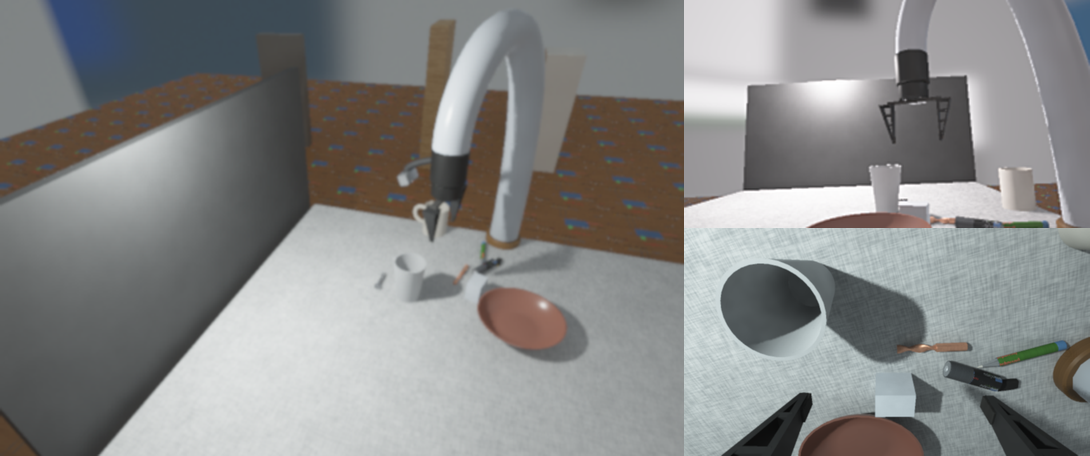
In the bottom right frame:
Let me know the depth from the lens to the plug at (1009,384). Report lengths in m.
~0.295 metres
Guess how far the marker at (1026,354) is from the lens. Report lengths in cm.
~27.4 centimetres
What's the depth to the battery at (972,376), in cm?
~27.4 centimetres
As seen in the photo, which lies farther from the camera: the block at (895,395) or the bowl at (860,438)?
The bowl
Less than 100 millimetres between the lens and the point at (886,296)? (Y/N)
N
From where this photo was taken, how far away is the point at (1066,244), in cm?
~23.0 centimetres
